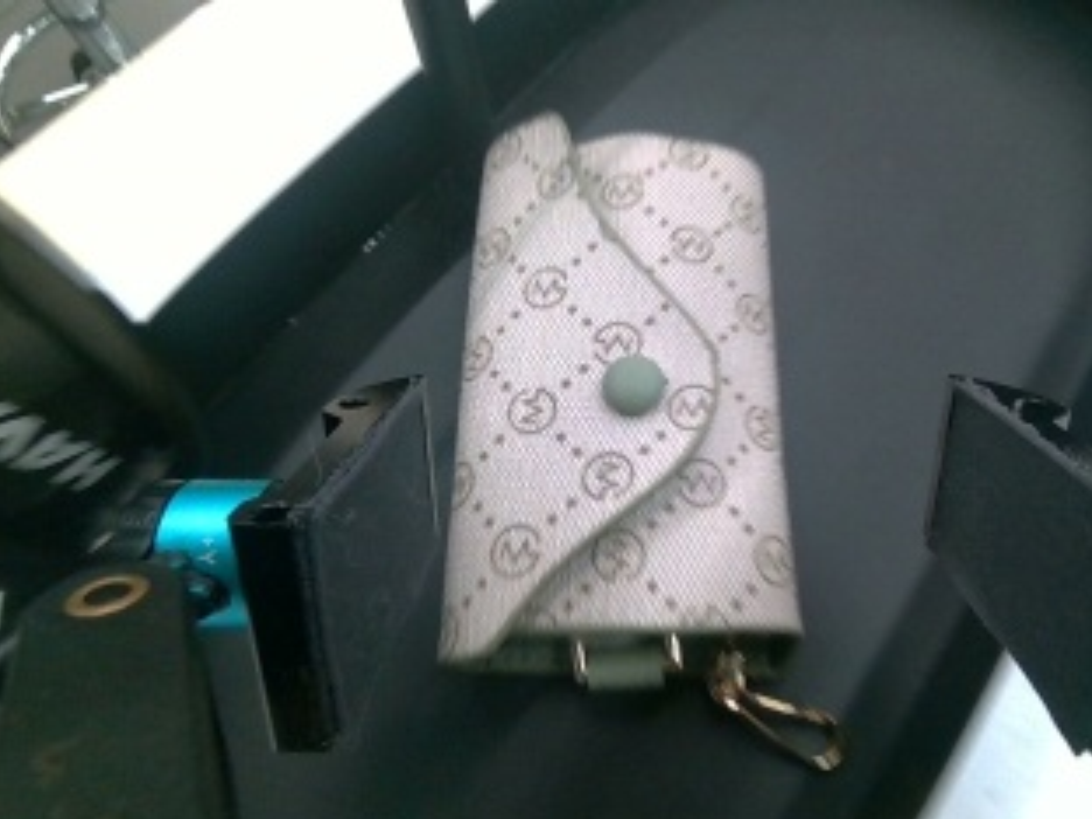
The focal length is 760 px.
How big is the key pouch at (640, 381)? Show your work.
Real size ≈ 10.4 cm
Endpoints: (615, 685), (661, 138)
Size in the image = sqrt((661 - 615)^2 + (685 - 138)^2) = 549 px
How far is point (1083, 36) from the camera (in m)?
0.198
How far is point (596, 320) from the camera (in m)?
0.129
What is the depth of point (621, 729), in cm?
13.6
